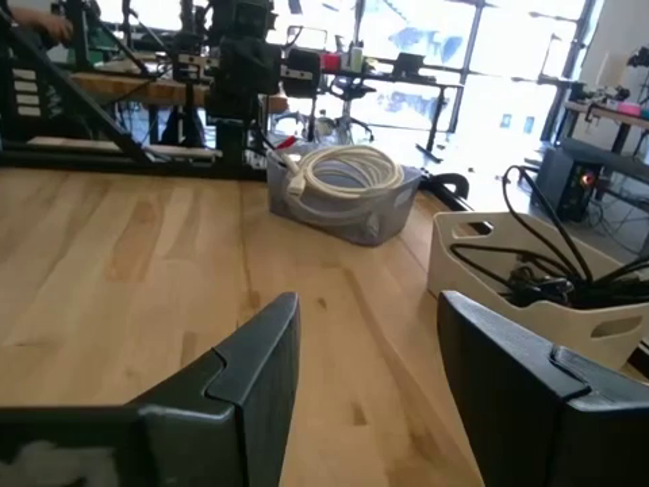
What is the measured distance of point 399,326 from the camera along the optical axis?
1.355 feet

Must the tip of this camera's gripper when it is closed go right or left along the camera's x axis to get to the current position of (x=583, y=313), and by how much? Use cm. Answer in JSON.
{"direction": "right", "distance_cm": 17.5}

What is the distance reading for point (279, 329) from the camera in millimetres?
83

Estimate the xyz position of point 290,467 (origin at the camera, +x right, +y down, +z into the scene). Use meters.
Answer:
(-0.021, 0.136, 0.265)

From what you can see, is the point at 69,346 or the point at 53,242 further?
the point at 53,242

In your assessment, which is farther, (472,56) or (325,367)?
(472,56)

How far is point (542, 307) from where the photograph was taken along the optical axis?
322 millimetres

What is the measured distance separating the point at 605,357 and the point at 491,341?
1.165ft

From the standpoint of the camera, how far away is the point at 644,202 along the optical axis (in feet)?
9.70

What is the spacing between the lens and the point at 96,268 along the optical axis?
44.2cm

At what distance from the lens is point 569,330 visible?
32.0 centimetres

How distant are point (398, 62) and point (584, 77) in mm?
1519

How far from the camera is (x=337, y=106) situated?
433.5 centimetres

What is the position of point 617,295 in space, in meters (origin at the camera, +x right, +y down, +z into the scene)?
(0.270, 0.048, 0.393)

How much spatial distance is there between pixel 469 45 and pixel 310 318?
15.415 feet

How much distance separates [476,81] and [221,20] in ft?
14.52

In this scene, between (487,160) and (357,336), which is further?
(487,160)

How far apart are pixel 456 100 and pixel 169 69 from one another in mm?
3554

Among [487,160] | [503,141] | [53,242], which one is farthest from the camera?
[503,141]

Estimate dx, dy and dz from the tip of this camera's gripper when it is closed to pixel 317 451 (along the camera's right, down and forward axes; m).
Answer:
(-0.018, 0.113, 0.168)

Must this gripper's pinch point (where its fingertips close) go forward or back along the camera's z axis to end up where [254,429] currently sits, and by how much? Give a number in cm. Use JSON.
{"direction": "back", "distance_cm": 4.4}

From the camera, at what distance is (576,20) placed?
4.12 meters

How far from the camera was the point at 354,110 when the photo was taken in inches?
178.72

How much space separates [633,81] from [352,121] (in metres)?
2.37

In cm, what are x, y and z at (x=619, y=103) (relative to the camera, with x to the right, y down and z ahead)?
(215.9, -102.2, 310.4)

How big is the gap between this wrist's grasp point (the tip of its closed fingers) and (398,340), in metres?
0.30

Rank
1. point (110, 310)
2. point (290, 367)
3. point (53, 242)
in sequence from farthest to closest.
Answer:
point (53, 242)
point (110, 310)
point (290, 367)
